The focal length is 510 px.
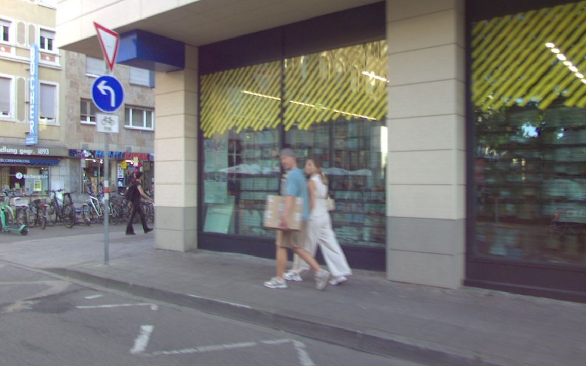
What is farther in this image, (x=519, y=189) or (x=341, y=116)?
(x=341, y=116)

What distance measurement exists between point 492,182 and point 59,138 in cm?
3073

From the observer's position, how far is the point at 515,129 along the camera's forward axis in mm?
6403

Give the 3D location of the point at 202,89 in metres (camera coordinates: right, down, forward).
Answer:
(-1.72, -1.72, 9.54)

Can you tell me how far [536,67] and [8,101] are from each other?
100ft

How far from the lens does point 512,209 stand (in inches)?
254

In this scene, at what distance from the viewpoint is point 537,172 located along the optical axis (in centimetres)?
634

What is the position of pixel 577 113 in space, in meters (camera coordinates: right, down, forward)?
(9.07, -2.17, 17.46)

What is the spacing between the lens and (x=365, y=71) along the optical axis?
7.37 m

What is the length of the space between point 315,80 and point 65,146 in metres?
28.3

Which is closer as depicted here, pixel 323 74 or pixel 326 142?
pixel 323 74

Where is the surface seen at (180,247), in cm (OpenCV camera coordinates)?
(-208, 116, 935)

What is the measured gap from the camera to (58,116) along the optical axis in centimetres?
3169

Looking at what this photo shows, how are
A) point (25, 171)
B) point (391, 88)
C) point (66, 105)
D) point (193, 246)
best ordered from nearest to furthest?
point (391, 88)
point (193, 246)
point (66, 105)
point (25, 171)

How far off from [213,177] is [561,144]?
5.91 m

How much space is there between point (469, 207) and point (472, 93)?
1.40 metres

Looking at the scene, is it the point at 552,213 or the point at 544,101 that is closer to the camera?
the point at 544,101

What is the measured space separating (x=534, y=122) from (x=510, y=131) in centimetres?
28

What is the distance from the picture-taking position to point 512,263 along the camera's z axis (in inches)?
256

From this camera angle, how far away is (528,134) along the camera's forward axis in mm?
6388

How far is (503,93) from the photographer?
6490 mm

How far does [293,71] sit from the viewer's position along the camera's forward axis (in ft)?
27.5

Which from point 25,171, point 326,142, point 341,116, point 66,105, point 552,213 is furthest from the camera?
point 326,142
